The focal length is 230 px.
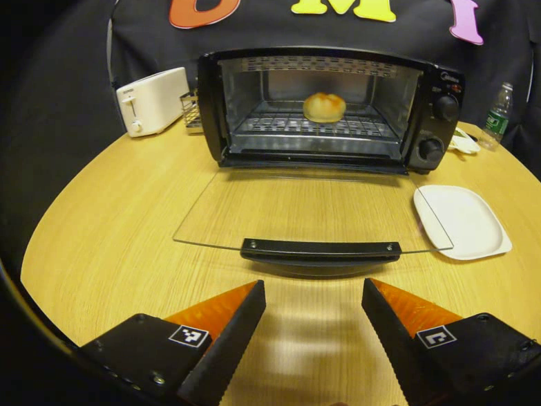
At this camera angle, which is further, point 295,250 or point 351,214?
point 351,214

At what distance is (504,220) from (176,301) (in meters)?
0.44

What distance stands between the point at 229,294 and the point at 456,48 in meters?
0.93

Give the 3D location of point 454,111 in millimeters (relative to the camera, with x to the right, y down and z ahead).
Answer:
(213, -125, 171)

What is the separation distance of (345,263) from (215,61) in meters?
0.28

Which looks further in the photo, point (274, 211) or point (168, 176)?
point (168, 176)

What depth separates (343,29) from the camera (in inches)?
17.25

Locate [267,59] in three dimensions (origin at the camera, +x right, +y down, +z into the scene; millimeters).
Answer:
(-14, -185, 204)

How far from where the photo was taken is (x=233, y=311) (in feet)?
0.36

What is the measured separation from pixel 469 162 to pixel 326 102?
0.32 m

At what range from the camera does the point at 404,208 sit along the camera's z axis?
239 millimetres

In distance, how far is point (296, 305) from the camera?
17.5 centimetres

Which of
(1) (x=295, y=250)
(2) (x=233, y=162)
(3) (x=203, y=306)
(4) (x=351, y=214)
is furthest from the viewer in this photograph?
(2) (x=233, y=162)

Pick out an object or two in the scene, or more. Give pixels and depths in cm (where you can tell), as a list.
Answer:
- round bread bun (324, 107): 29.2 cm
- white toaster (153, 99): 40.0 cm
- water bottle (498, 113)
- black electric oven (441, 124): 19.9 cm
- empty white plate (462, 220): 20.1 cm

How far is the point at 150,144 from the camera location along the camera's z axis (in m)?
0.44

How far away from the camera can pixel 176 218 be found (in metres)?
0.27

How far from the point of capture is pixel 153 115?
424mm

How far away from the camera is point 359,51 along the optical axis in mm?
170
